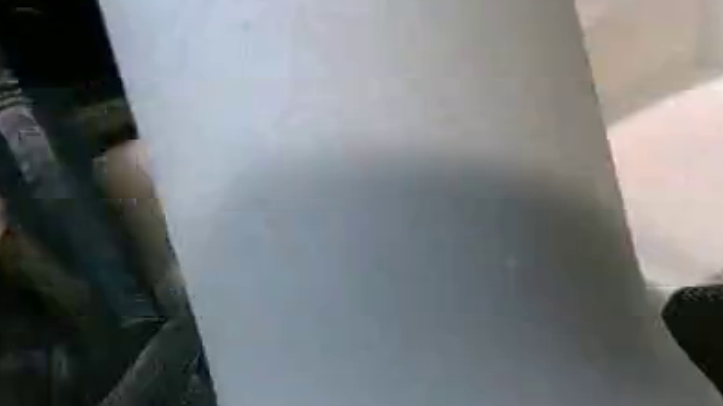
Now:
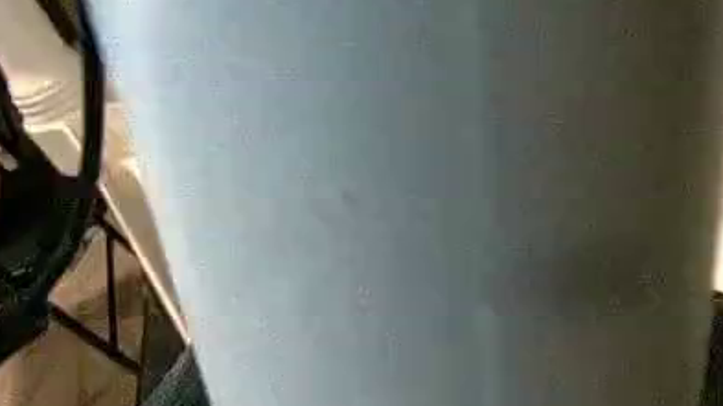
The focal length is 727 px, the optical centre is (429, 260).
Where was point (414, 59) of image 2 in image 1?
out of view
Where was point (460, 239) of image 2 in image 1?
out of view
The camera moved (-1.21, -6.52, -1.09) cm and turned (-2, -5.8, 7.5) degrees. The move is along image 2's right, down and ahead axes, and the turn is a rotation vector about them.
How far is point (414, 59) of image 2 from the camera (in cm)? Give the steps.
Same point in image 1: out of view, so can't triangulate
Depth by eye: about 4.7 cm
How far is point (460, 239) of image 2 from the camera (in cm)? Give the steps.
Same point in image 1: out of view, so can't triangulate
Depth by eye: about 5.3 cm
